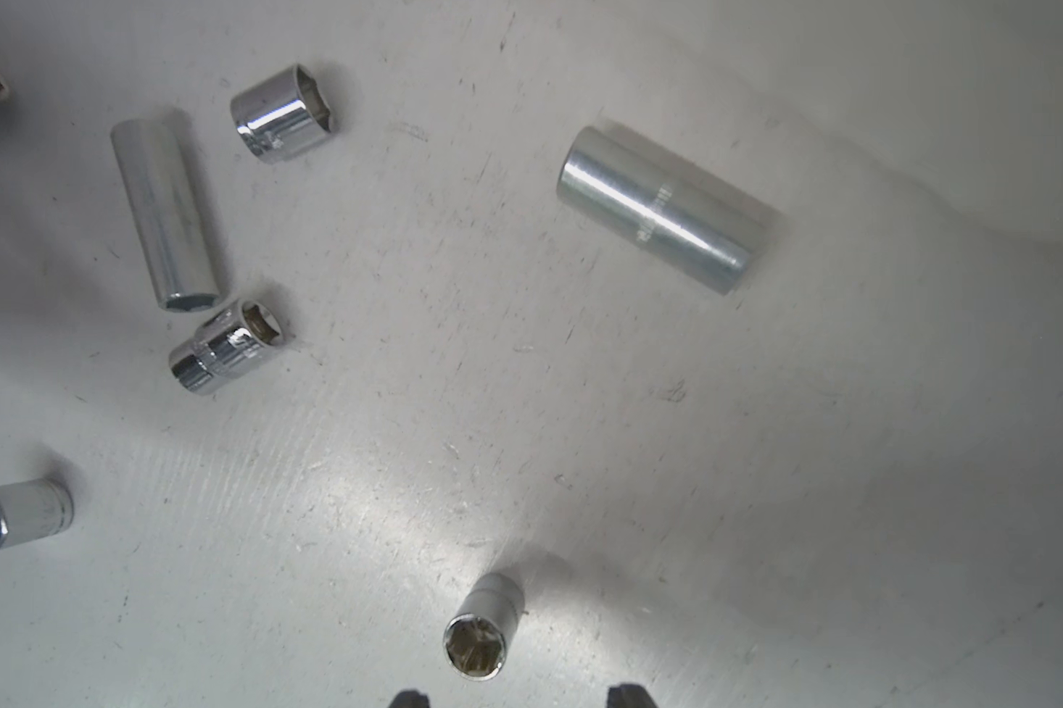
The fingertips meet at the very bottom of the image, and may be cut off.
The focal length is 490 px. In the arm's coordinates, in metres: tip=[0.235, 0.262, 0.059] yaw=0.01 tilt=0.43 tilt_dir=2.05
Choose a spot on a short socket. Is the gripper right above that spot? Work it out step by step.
Short socket: pixel (476, 634)
Where the gripper would land: (517, 624)
Offset right in the picture ≈ -0.010 m
Offset up in the picture ≈ -0.001 m
Picture right, in the arm's axes = (cos(yaw), sin(yaw)) = (cos(0.01), sin(0.01)) = (1.000, 0.010)
Picture up, in the arm's axes = (-sin(yaw), cos(yaw)) = (-0.010, 1.000)
Move = offset right × picture right + offset up × picture up = -0.010 × (1.000, 0.010) + (-0.001) × (-0.010, 1.000) = (-0.010, -0.001) m
Goal = tip + move = (0.235, 0.262) + (-0.010, -0.001) = (0.225, 0.261) m
Length of the move = √((-0.010)² + (-0.001)²) = 0.010 m
Lined up (within 0.02 m)? 0.010 < 0.02, so yes
